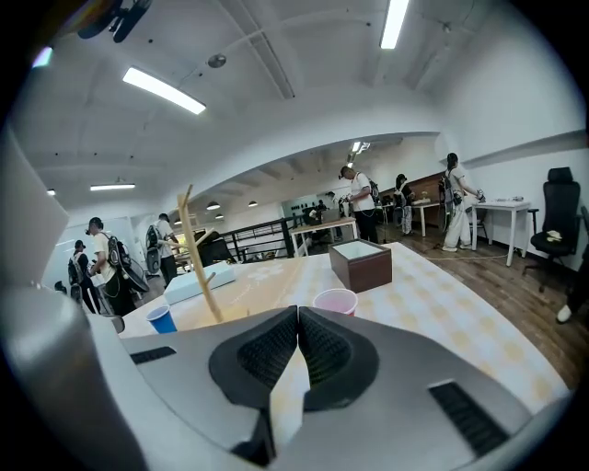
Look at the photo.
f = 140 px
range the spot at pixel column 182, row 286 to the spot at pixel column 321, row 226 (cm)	226.3
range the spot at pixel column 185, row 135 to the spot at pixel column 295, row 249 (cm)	414.2
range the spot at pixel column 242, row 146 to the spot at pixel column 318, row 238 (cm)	312.0
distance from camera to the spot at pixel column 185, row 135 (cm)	259.4
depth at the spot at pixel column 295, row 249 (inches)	106.5
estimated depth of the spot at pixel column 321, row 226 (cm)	249.3
